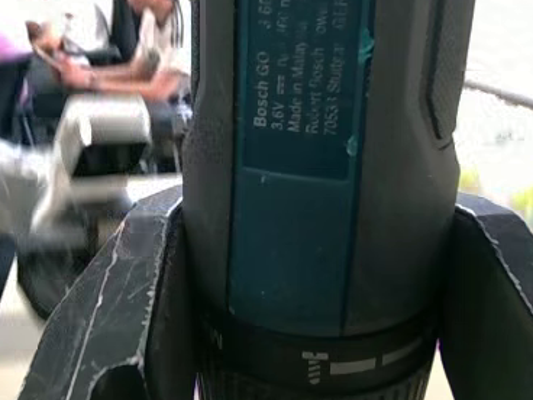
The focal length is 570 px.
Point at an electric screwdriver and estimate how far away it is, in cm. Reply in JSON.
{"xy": [332, 10], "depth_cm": 5.9}
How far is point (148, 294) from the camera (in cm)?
6.2
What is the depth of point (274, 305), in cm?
7.1
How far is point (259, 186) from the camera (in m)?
0.067
